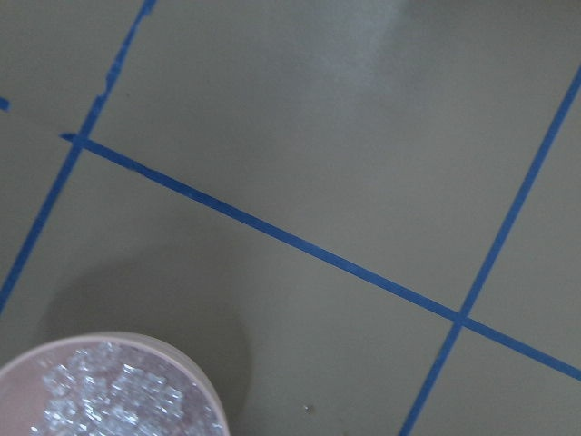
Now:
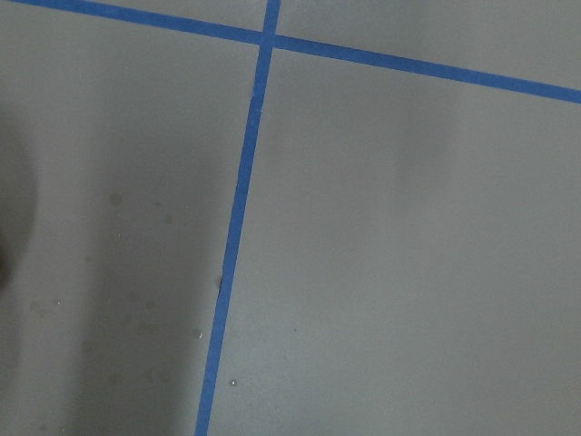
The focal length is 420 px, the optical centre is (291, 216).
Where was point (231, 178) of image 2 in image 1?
[402, 414]
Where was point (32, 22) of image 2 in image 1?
[288, 259]
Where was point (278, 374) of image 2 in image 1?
out of view
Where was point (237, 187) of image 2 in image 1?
[405, 422]
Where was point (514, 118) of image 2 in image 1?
out of view
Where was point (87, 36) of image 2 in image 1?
[327, 281]
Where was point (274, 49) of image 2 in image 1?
[463, 327]
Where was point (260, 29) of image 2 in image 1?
[458, 310]
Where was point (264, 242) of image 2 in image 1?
out of view
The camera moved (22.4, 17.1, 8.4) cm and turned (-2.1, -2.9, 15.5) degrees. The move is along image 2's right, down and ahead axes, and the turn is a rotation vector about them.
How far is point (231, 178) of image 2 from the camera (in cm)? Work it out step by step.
Match in image 1: (402, 414)
Lens distortion: small
With the camera's turn undone = (402, 414) rotated by (2.1, 2.9, -15.5) degrees = (470, 359)
Parallax in x = 470 - 231 = 239 px
Pixels from centre = 470 - 291 = 179 px
Depth = (focal length * move right - pixels from centre * move ahead) / parallax = (420 * 22.4 - 179 * 8.4) / 239 = (9408 - 1503.6) / 239 = 7904.4 / 239 = 33.1 cm
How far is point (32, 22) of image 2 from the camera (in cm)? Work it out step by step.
Match in image 1: (288, 259)
Lens distortion: small
With the camera's turn undone = (288, 259) rotated by (2.1, 2.9, -15.5) degrees = (319, 240)
Parallax in x = 319 - 32 = 287 px
Pixels from centre = 319 - 291 = 28 px
Depth = (focal length * move right - pixels from centre * move ahead) / parallax = (420 * 22.4 - 28 * 8.4) / 287 = (9408 - 235.2) / 287 = 9172.8 / 287 = 32.0 cm
